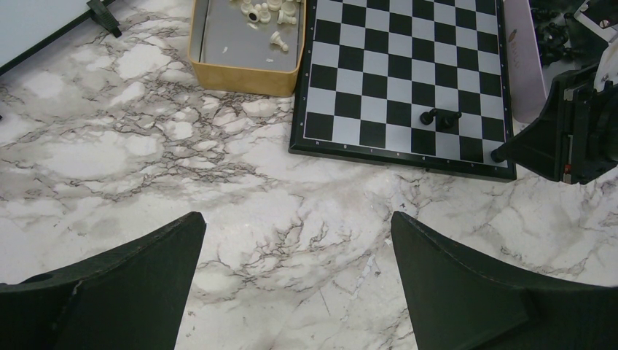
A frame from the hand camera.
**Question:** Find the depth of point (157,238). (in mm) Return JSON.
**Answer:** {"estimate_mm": 107}

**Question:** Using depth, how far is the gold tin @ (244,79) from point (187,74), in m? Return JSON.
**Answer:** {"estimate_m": 0.07}

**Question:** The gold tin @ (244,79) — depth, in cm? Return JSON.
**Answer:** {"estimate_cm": 35}

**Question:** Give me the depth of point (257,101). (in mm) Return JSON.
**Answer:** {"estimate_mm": 372}

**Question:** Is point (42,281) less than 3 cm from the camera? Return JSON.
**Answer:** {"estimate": false}

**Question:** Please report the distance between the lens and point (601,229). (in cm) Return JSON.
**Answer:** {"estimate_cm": 41}

